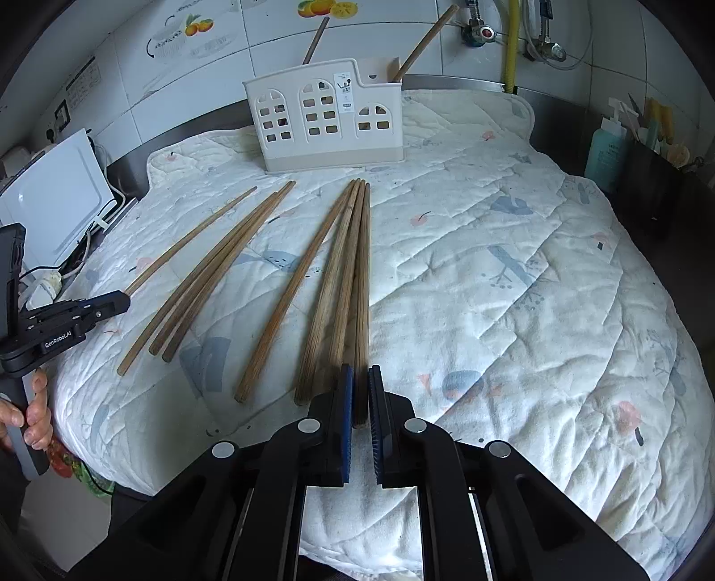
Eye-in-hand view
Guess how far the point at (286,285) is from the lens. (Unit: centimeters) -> 18.4
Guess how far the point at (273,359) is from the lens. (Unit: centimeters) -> 14.6
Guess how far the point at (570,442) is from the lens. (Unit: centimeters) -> 8.9
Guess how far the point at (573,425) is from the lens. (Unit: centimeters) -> 9.4
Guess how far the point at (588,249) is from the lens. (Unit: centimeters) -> 17.2
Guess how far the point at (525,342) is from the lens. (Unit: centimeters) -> 13.1
